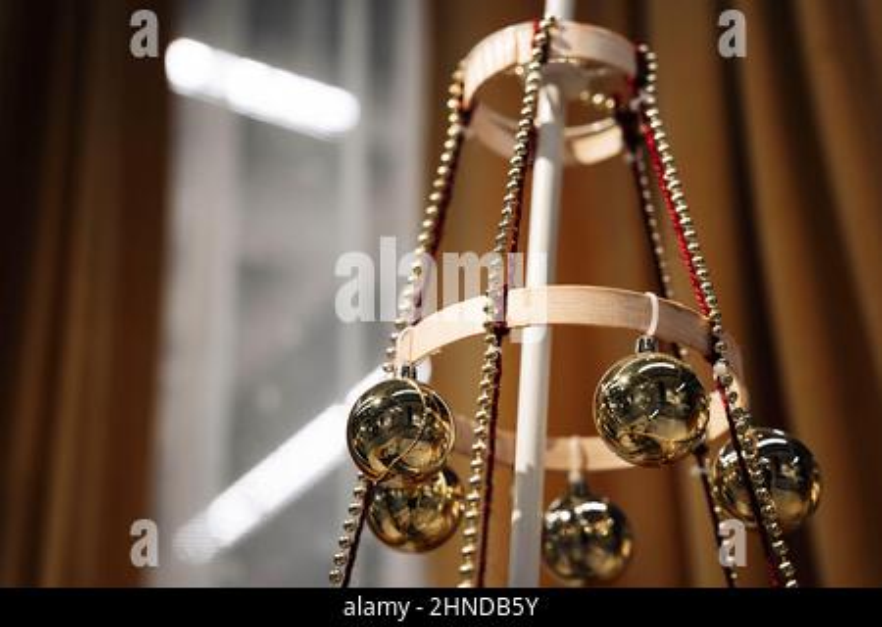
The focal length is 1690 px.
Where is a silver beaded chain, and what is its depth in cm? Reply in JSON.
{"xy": [494, 320], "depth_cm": 87.9}
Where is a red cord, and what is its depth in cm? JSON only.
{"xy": [675, 218], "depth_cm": 94.8}
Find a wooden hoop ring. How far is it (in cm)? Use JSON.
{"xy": [561, 314], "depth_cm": 87.1}
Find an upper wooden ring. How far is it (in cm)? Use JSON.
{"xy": [561, 49], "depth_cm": 96.0}
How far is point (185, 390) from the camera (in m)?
1.289
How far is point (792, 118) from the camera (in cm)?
124.6
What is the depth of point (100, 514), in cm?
125.2
